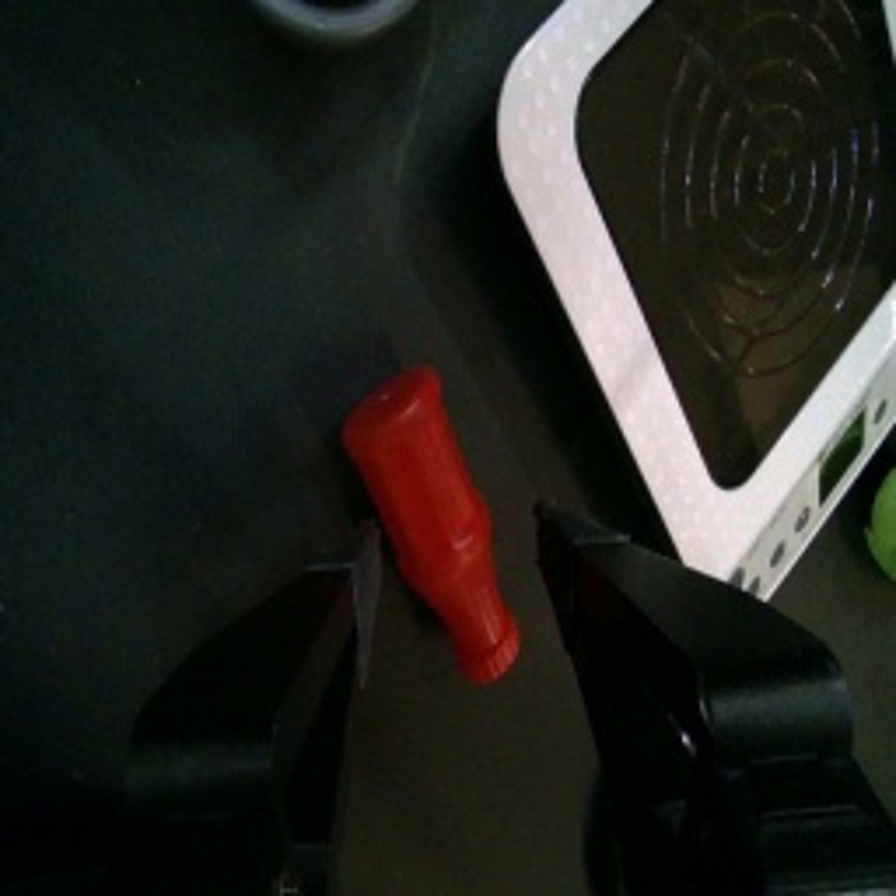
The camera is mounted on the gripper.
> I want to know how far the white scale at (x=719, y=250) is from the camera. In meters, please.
0.16 meters
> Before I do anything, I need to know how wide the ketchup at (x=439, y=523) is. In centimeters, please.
3 centimeters
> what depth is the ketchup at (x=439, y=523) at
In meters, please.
0.14 meters
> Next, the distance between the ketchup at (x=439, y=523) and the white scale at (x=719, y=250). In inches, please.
4 inches
